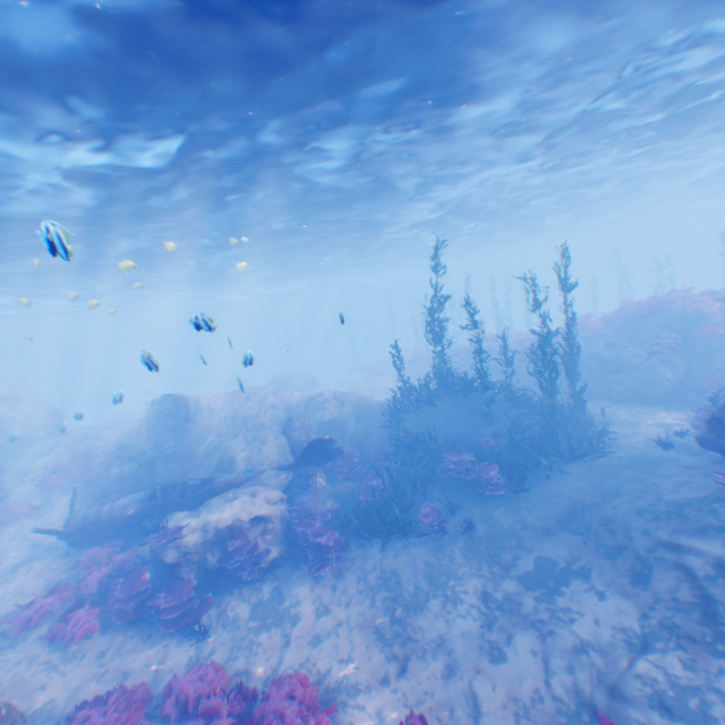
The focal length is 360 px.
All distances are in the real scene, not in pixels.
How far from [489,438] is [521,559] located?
4.87 meters

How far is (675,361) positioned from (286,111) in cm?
1943

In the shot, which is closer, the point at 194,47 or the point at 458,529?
the point at 194,47

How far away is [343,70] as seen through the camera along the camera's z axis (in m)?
9.71

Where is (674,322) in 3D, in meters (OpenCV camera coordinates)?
(15.87, -2.05, 18.44)

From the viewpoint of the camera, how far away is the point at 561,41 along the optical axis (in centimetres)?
1005

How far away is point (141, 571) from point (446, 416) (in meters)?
11.6

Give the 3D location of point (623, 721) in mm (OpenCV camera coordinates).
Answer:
(4010, 5506, 5566)

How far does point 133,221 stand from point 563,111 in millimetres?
19817

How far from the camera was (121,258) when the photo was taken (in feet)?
80.0

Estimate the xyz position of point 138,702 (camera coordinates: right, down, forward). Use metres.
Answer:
(-4.81, 7.31, 7.79)

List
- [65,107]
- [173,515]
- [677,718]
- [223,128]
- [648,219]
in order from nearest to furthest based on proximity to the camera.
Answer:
[677,718]
[65,107]
[223,128]
[173,515]
[648,219]

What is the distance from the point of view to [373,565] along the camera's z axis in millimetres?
11016

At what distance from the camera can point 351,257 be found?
40.0m

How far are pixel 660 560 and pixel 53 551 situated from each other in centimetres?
1968

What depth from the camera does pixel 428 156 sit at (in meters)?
16.3

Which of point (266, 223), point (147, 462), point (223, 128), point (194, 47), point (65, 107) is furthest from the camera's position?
point (266, 223)

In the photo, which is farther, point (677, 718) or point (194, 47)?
point (194, 47)

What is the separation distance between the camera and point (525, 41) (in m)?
9.79

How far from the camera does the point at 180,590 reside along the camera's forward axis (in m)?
10.3

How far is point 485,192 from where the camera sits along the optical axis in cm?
2348

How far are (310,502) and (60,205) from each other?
15.7 metres

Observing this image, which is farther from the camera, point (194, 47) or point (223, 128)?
point (223, 128)
